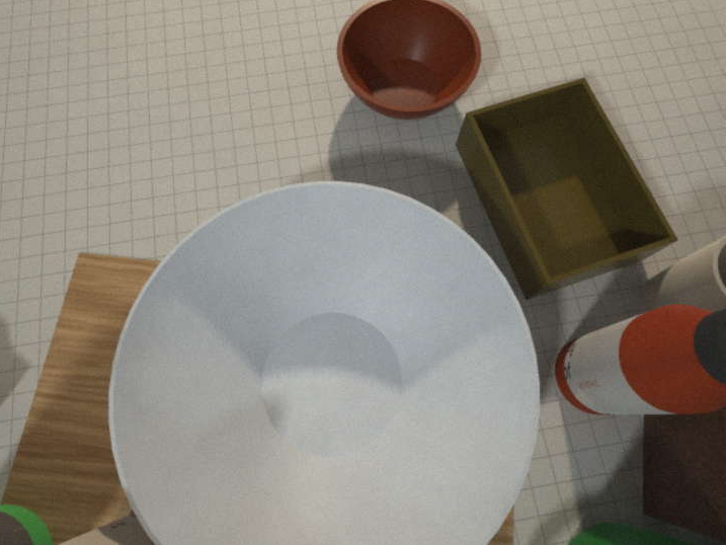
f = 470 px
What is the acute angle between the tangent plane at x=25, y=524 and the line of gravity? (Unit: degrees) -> 1 degree
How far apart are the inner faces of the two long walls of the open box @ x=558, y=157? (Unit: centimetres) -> 7.8 centimeters
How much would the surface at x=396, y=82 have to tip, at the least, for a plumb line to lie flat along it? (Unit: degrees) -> 90 degrees
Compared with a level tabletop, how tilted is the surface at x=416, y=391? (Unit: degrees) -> 36 degrees
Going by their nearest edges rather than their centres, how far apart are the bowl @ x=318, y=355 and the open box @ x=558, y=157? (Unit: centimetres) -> 3.9 centimeters
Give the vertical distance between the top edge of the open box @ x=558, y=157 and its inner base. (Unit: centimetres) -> 3.4 centimeters
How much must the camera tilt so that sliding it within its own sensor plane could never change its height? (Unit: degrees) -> 17 degrees
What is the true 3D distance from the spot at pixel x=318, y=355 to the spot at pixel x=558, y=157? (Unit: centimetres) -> 21.7 centimeters
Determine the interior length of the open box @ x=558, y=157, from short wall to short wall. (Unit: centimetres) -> 11.6 centimeters
